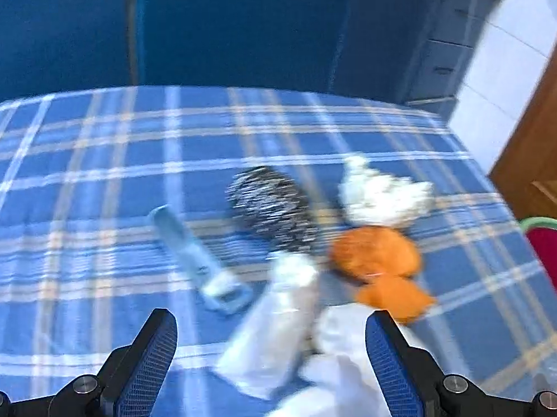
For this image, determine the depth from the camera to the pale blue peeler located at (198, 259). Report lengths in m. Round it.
About 0.20m.

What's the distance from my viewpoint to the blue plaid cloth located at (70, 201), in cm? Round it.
About 23cm.

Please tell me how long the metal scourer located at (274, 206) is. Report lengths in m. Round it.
About 0.06m.

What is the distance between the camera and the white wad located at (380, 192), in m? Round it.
About 0.21m.

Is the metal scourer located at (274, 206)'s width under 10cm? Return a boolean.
True

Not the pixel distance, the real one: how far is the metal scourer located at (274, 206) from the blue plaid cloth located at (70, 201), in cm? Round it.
About 15cm.

